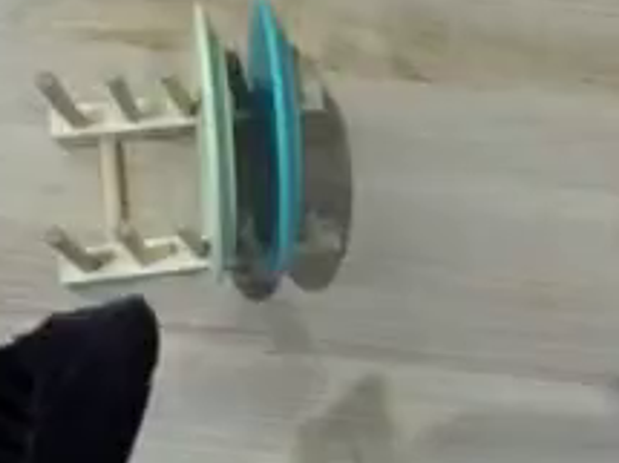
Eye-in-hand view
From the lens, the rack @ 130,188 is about 50.2 cm away.
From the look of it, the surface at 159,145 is 50.6 cm from the camera.
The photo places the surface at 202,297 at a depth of 49.2 cm.
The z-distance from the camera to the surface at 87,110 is 50.4 cm.
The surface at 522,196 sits 49.6 cm from the camera.
